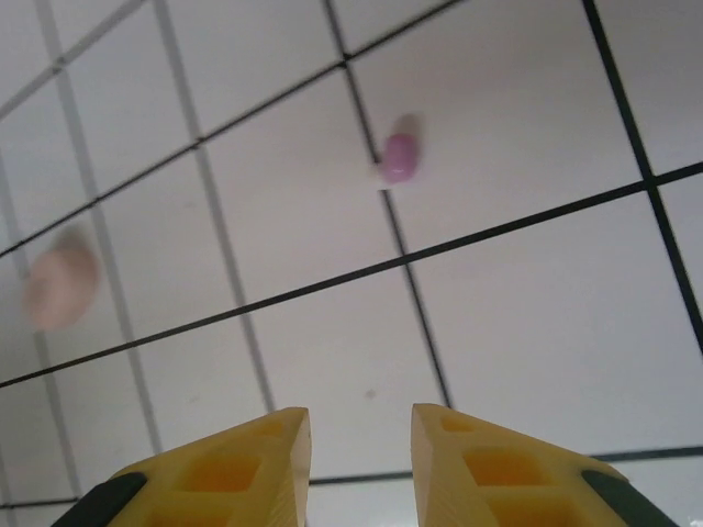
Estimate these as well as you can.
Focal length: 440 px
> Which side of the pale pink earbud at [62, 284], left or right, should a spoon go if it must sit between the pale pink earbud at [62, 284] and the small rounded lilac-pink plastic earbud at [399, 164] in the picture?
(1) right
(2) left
1
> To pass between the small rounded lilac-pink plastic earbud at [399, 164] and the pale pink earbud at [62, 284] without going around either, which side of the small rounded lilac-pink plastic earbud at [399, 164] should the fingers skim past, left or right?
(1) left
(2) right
1
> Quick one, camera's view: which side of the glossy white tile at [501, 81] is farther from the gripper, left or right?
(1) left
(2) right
2
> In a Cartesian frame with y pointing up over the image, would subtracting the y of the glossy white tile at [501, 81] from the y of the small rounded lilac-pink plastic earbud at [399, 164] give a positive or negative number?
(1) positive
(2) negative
2
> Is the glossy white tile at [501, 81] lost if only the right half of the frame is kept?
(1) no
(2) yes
1
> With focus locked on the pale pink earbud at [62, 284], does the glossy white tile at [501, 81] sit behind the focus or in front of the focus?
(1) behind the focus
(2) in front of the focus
2
